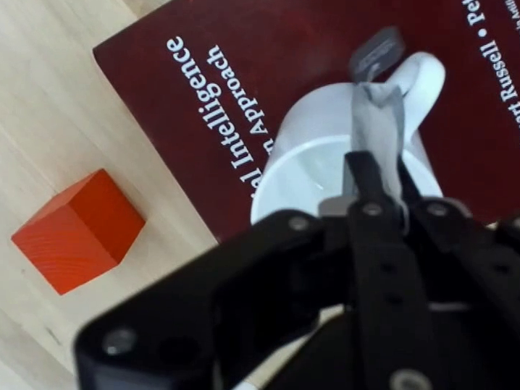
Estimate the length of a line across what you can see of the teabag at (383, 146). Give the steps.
Physical size ~ 1.8 cm
Opposite edges: (351, 147), (402, 146)
Size in the image = sqrt((402 - 351)**2 + (147 - 146)**2) = 51 px
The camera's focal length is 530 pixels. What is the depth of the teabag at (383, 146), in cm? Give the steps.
Distance from the camera = focal length * physical size / size in the image = 530 * 1.8 / 51 = 18.7 cm
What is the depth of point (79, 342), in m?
0.08
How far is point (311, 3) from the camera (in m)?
0.27
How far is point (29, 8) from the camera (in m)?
0.33
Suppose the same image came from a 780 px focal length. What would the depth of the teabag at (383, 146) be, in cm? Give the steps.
Distance from the camera = focal length * physical size / size in the image = 780 * 1.8 / 51 = 27.5 cm
